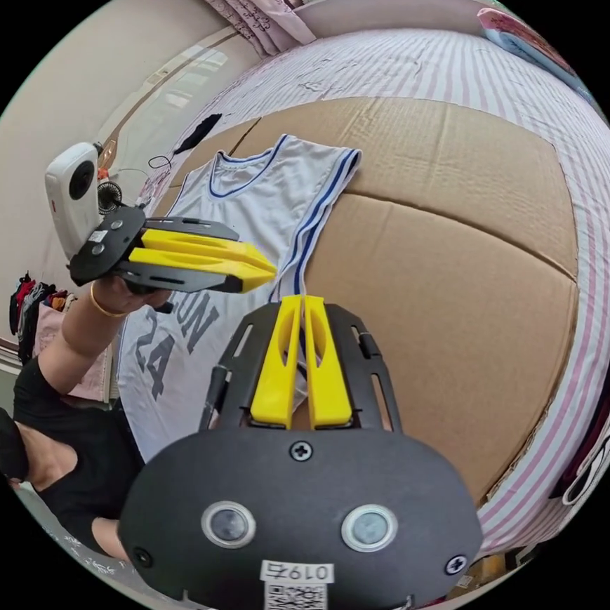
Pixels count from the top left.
Camera-to-surface at (347, 203) range? Use m. Number only.
0.198
Tell me how far into the scene the surface at (432, 335) sits, measured from the camera. Use m. Number only.
0.136
how far is it the surface at (432, 335) to the surface at (236, 286)
Use m. Number only.
0.156
